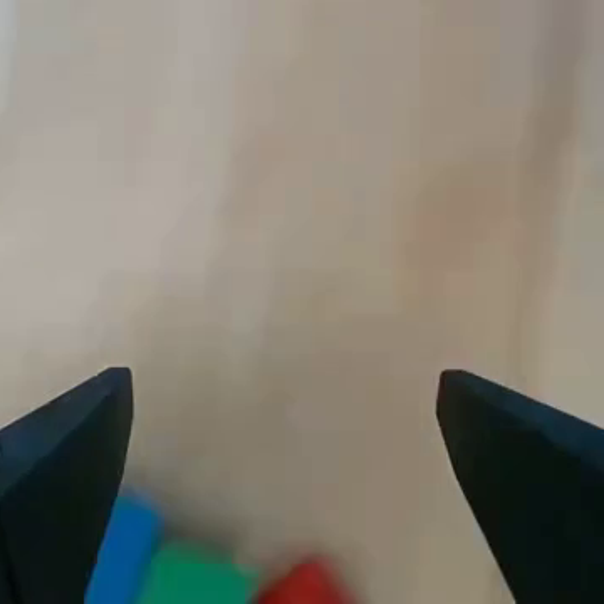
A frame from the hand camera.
Right now, the green block at (195,577) is 7.5 centimetres from the gripper tips.
From the wrist cam's viewpoint, getting the tool on the red block at (311,581) means going down.
To center the blue block at (133,534) on the tool axis, the gripper moves 4.0 centimetres left and 5.9 centimetres down.
